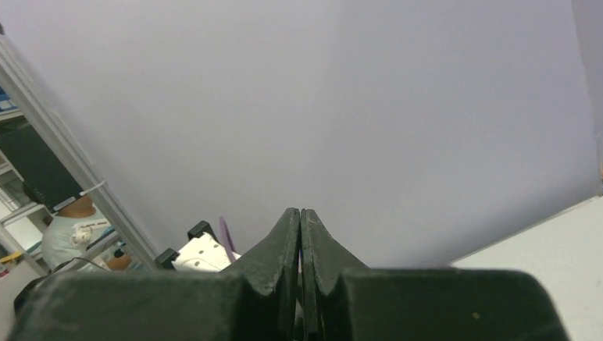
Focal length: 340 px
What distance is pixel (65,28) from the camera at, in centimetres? Close to 61.2 centimetres.
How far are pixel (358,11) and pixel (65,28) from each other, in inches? Looks like 21.1 inches.
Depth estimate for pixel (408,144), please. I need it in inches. Maybe 29.1 inches.
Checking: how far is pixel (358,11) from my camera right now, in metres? About 0.638 metres from the camera.
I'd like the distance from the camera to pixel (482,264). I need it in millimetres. I'd say 757 millimetres.
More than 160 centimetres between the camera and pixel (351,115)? No.
